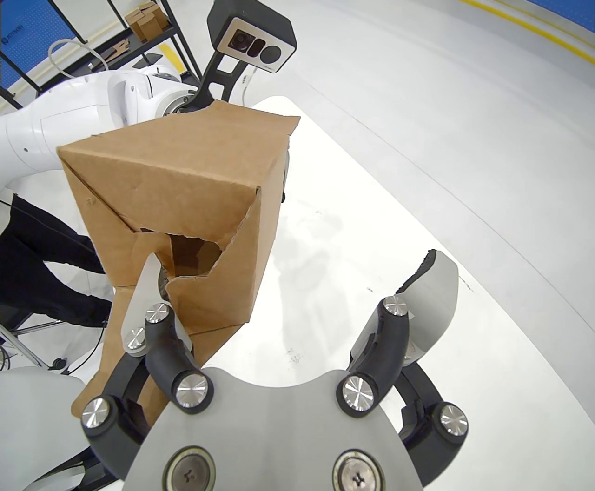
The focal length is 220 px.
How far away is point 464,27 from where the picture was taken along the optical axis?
1521 millimetres

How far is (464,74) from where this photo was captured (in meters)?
1.35

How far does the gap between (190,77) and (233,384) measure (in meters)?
1.71

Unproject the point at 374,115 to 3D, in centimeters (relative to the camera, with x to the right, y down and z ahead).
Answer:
(59.0, -78.5, 137.2)

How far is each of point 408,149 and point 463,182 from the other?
33.4 cm

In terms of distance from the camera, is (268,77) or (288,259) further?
(268,77)

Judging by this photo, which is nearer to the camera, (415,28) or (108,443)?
(108,443)

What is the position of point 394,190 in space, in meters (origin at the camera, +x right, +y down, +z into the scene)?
(0.598, -0.260, 1.165)

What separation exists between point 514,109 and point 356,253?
1.69 meters

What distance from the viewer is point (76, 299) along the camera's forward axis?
0.78 m

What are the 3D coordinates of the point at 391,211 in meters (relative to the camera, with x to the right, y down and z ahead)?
(0.208, -0.053, 0.418)

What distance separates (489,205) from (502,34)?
1.57 m

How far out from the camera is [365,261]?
0.40m

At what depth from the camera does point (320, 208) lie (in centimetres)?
45.3

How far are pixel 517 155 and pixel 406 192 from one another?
2.146ft

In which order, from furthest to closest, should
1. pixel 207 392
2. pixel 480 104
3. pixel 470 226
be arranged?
pixel 480 104 > pixel 470 226 > pixel 207 392

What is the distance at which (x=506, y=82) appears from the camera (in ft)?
4.15

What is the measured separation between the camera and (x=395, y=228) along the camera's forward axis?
404 millimetres

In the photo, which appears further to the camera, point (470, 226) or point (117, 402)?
point (470, 226)

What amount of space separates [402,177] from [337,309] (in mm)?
1080

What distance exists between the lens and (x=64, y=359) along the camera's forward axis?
1124 millimetres

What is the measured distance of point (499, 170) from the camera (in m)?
1.08

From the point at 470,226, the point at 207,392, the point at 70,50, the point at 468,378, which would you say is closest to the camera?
the point at 207,392
